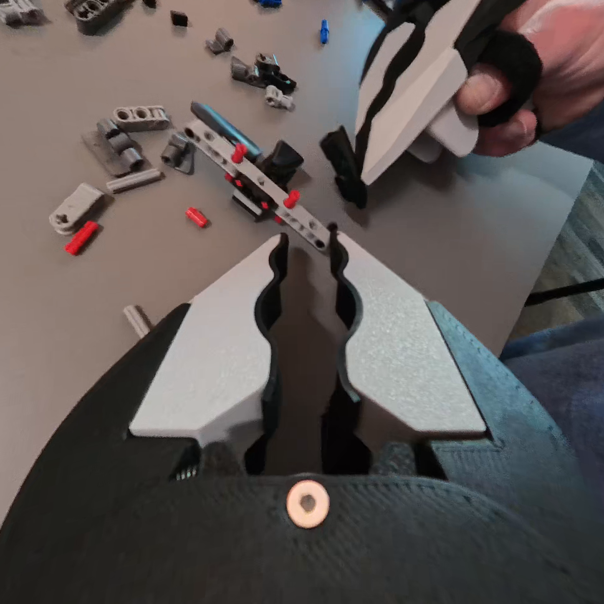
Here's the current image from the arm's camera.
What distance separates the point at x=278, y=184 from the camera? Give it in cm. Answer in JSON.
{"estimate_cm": 17}

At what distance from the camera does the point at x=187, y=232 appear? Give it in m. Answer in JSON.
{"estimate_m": 0.16}

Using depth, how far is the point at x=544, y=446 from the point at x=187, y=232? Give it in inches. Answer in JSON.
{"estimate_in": 6}

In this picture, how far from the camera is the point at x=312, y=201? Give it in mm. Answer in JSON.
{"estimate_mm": 189}

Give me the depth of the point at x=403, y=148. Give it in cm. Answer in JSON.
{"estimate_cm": 15}

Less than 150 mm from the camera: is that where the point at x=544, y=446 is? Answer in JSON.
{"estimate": true}

